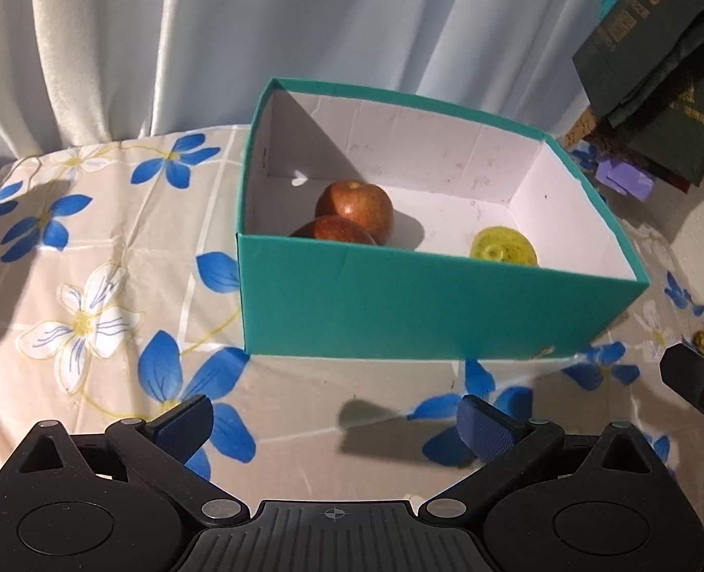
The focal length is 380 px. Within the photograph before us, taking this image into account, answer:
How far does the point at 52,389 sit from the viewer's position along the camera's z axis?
0.636 ft

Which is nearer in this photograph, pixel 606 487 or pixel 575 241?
pixel 606 487

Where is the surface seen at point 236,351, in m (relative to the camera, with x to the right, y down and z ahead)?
(-0.078, 0.044, 0.246)

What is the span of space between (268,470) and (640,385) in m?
0.355

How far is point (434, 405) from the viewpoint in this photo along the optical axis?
24.8cm

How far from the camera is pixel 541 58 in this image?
0.453m

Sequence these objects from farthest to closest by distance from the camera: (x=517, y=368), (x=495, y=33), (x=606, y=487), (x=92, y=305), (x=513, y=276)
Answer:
(x=495, y=33)
(x=517, y=368)
(x=92, y=305)
(x=513, y=276)
(x=606, y=487)

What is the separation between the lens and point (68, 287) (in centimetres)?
24.4

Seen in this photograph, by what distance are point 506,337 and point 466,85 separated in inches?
15.83

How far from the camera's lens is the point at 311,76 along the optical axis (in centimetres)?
42.5

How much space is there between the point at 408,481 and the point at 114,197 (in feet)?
1.162

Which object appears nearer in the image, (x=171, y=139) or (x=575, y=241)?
(x=575, y=241)

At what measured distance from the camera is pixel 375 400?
0.798 feet

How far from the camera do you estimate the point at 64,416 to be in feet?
0.609

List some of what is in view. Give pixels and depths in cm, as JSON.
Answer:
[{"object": "teal box", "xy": [424, 306], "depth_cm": 21.2}, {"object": "yellow-green fruit", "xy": [503, 247], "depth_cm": 28.4}]

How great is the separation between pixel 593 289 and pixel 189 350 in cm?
27.1

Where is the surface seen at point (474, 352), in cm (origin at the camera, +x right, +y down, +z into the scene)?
(8.9, 4.8, 26.6)

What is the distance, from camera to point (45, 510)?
0.043m
